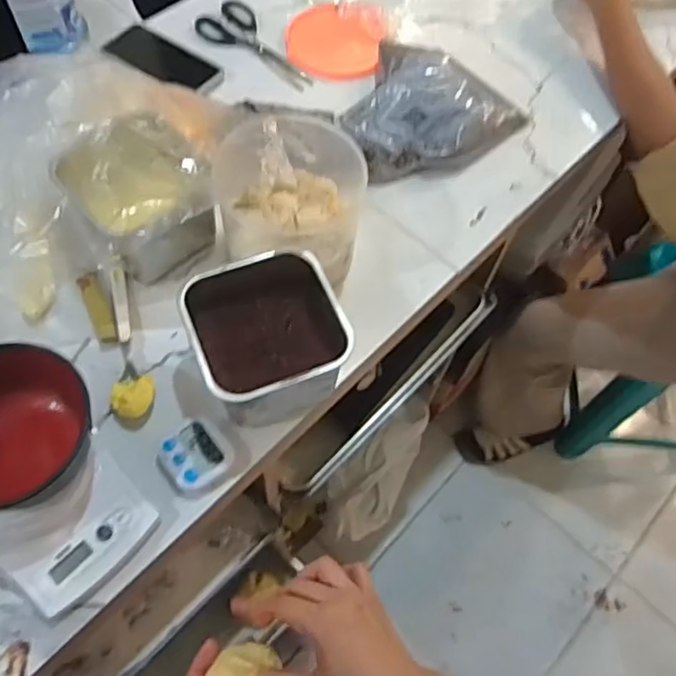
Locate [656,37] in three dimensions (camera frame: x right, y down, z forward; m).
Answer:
(0.499, -0.471, 0.973)

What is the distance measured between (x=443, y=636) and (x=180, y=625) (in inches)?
31.73

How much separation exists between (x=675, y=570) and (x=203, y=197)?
1.388 metres

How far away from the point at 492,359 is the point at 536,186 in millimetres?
580

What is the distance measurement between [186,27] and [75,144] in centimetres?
37.5

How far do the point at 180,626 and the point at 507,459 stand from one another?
97.1 centimetres

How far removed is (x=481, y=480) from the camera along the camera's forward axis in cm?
146.5

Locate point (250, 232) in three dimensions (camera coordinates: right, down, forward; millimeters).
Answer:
(-93, -112, 660)

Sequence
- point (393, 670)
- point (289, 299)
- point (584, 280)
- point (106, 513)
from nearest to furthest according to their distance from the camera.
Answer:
point (393, 670)
point (106, 513)
point (289, 299)
point (584, 280)

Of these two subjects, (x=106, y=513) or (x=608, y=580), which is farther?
(x=608, y=580)

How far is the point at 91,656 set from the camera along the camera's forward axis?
685mm

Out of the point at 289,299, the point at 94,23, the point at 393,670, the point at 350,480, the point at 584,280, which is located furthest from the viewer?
the point at 94,23

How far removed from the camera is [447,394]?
126.3cm

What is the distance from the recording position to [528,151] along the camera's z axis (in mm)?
832

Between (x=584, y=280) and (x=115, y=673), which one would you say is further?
(x=584, y=280)

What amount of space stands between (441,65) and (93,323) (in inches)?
22.74

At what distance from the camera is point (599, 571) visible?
138.6 centimetres

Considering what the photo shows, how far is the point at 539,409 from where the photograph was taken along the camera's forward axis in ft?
4.686

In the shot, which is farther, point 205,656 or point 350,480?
point 350,480

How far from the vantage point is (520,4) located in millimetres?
997

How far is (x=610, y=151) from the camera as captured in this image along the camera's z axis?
109.4 centimetres

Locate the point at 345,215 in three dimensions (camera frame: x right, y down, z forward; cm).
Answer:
(0.8, -13.2, 67.3)

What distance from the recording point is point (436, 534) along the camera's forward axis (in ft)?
4.616
